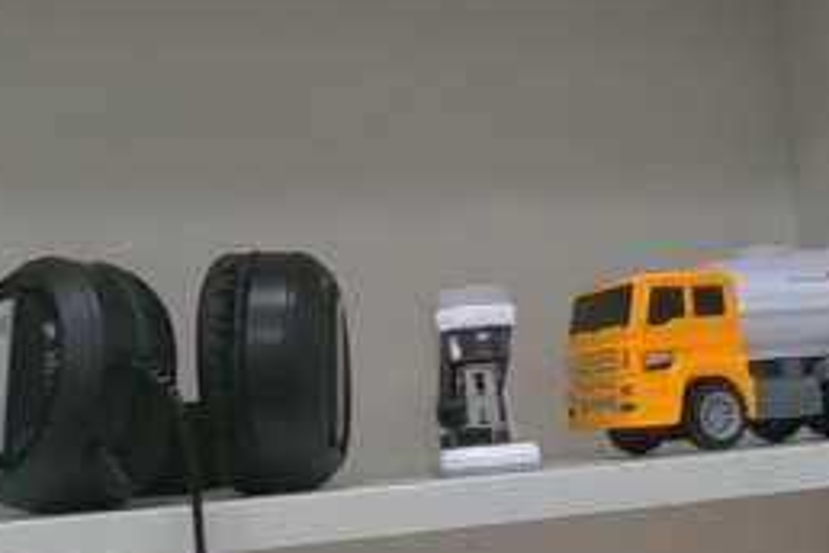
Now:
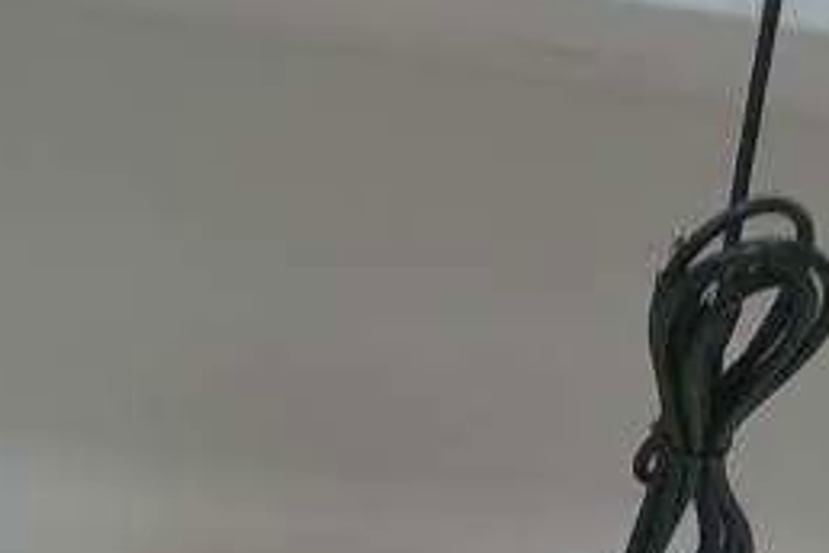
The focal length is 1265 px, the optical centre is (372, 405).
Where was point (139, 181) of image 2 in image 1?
out of view
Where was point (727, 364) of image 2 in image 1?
out of view
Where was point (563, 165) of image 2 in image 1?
out of view
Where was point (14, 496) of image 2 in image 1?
out of view
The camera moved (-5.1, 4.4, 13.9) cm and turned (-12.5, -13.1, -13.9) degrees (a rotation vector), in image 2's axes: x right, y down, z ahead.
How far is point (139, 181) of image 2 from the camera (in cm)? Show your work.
In image 1: out of view, so can't triangulate
Depth ≈ 52.5 cm
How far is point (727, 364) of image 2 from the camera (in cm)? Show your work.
In image 1: out of view, so can't triangulate
Depth ≈ 29.6 cm
